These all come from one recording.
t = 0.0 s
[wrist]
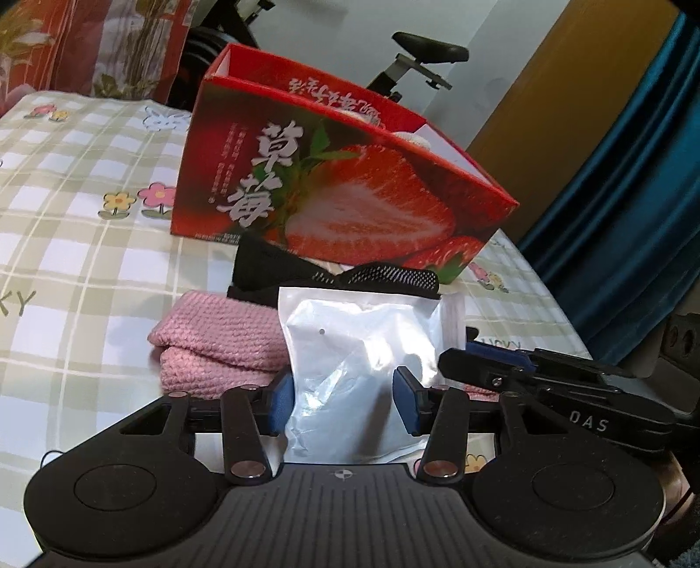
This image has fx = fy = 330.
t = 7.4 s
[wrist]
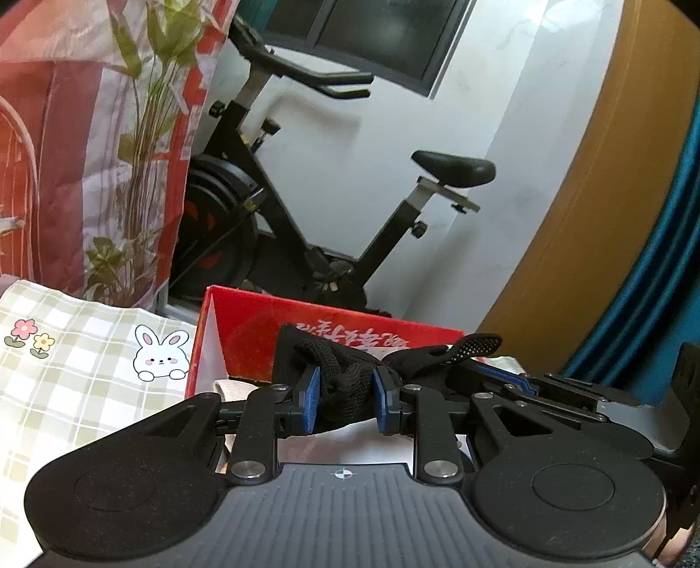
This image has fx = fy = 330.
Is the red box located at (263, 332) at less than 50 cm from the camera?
Yes

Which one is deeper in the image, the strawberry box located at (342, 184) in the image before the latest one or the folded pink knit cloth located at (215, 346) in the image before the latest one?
Comparing how far the folded pink knit cloth located at (215, 346) in the image before the latest one and the strawberry box located at (342, 184) in the image before the latest one are from the camera, the farther is the strawberry box.

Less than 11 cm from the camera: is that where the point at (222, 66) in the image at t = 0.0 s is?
No

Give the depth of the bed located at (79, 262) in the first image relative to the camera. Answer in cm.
The bed located at (79, 262) in the first image is at a depth of 16.9 cm.

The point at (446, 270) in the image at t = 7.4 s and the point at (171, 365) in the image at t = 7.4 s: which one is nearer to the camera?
For the point at (446, 270) in the image at t = 7.4 s versus the point at (171, 365) in the image at t = 7.4 s, closer to the camera is the point at (171, 365) in the image at t = 7.4 s.

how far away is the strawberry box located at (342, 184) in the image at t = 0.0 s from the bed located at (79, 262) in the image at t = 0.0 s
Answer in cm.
The distance of the bed located at (79, 262) in the image at t = 0.0 s from the strawberry box located at (342, 184) in the image at t = 0.0 s is about 19.9 cm.

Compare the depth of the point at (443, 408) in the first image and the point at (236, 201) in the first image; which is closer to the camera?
Of the point at (443, 408) in the first image and the point at (236, 201) in the first image, the one in front from the camera's view is the point at (443, 408) in the first image.

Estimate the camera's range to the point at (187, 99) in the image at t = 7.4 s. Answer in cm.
The range from the camera to the point at (187, 99) in the image at t = 7.4 s is 59.0 cm.

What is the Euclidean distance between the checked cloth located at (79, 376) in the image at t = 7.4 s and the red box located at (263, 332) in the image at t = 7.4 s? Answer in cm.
The checked cloth located at (79, 376) in the image at t = 7.4 s and the red box located at (263, 332) in the image at t = 7.4 s are 22.0 cm apart.

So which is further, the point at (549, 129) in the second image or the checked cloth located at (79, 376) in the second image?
Of the point at (549, 129) in the second image and the checked cloth located at (79, 376) in the second image, the one with the larger depth is the point at (549, 129) in the second image.

